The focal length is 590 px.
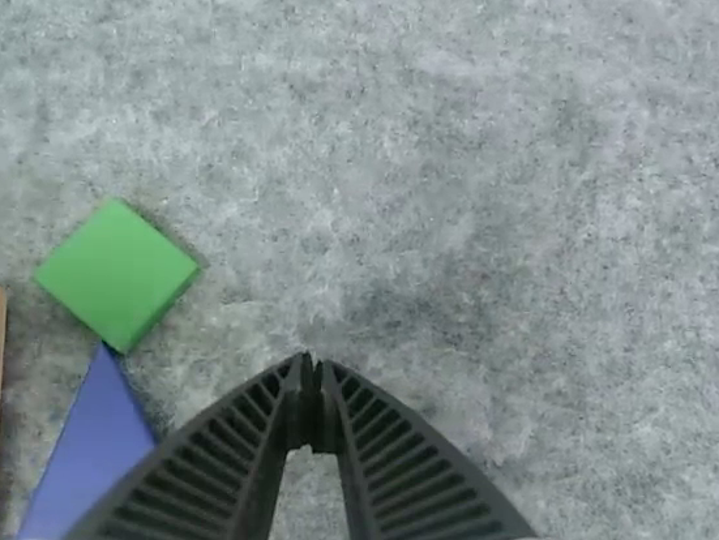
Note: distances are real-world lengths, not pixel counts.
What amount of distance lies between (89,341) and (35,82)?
0.302 feet

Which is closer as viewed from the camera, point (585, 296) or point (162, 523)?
point (162, 523)

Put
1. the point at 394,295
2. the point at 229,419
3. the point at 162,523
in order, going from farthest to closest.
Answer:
1. the point at 394,295
2. the point at 229,419
3. the point at 162,523

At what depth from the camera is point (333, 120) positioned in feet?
0.700

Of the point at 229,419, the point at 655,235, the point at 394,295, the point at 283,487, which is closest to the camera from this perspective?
the point at 229,419

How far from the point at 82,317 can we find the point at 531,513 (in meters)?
0.152

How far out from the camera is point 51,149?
19.4 centimetres

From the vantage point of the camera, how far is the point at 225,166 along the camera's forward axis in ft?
0.663

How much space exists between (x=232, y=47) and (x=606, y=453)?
0.191m

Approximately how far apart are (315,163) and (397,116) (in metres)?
0.037

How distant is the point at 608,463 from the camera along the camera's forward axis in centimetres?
19.7

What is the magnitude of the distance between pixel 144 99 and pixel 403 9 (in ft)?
0.344

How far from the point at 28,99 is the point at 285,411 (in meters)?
0.155

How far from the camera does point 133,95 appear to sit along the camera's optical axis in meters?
0.204

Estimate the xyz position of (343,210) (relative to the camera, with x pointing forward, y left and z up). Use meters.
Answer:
(0.205, 0.005, 0.021)

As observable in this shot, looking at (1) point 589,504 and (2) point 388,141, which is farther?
(2) point 388,141

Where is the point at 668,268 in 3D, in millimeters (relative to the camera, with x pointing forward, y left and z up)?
(219, -111, 1)

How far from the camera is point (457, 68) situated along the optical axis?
0.228 meters

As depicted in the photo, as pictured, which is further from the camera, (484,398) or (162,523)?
(484,398)

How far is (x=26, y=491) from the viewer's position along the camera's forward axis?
16.7 cm

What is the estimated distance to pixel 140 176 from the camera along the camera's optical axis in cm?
19.7

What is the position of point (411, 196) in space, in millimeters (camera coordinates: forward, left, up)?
(211, -18, 26)

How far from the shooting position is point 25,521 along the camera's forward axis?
158 millimetres
